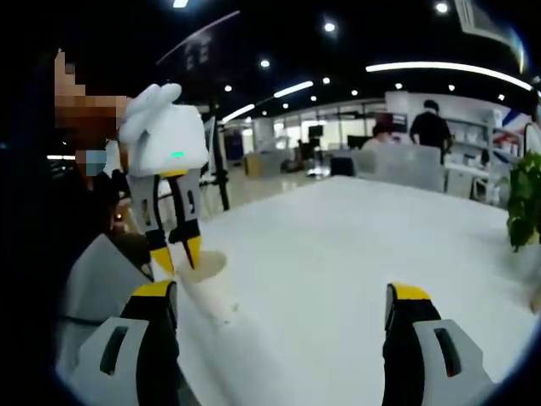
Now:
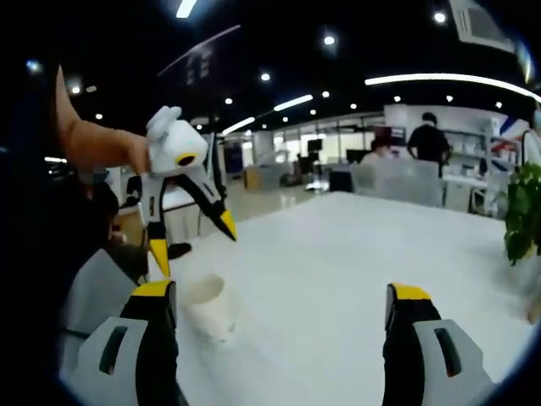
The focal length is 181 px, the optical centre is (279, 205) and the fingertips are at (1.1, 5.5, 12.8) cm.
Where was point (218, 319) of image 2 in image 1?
[222, 299]
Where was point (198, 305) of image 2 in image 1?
[201, 283]
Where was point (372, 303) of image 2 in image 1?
[373, 289]
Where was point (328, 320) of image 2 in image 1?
[330, 303]
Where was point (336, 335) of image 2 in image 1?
[339, 319]
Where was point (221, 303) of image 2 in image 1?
[224, 283]
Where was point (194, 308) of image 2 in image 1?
[197, 287]
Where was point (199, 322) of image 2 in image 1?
[202, 301]
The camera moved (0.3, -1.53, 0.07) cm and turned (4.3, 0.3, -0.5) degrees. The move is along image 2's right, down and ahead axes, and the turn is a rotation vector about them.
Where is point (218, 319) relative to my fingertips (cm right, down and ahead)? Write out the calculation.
Match in image 1: (222, 299)
Lens distortion: too large to triangulate
Depth ≈ 19.6 cm
Right of the camera ≈ -8.1 cm
Down from the camera ≈ 15.3 cm
Offset = (right, down, depth) - fingertips = (-8.1, 15.3, 19.6) - (1.1, 5.5, 12.8) = (-9.2, 9.8, 6.8) cm
Between the fingers? no
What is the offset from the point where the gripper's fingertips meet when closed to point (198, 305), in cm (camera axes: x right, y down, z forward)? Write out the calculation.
Match in image 1: (201, 283)
Lens distortion: too large to triangulate
Depth ≈ 18.3 cm
Right of the camera ≈ -10.0 cm
Down from the camera ≈ 12.4 cm
Offset = (right, down, depth) - fingertips = (-10.0, 12.4, 18.3) - (1.1, 5.5, 12.8) = (-11.1, 6.9, 5.5) cm
Between the fingers? no
